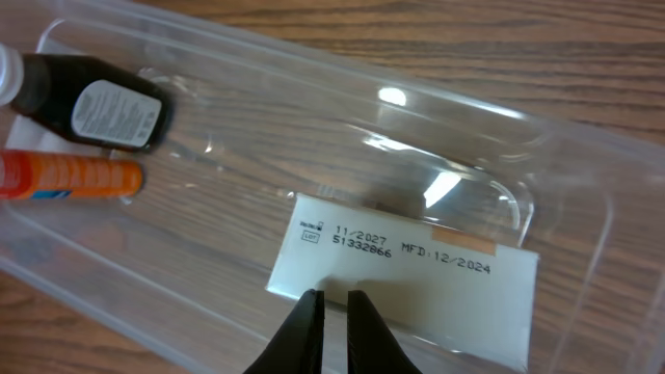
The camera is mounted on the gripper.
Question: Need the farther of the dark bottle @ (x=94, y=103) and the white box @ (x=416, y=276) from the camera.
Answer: dark bottle

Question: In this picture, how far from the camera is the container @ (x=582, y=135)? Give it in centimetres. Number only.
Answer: 19.1

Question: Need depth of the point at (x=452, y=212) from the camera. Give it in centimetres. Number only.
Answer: 20.6

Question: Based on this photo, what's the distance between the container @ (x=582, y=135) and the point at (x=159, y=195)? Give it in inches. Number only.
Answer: 11.1

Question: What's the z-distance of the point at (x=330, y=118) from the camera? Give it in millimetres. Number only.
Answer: 224

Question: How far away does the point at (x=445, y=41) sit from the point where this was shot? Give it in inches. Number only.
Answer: 8.2

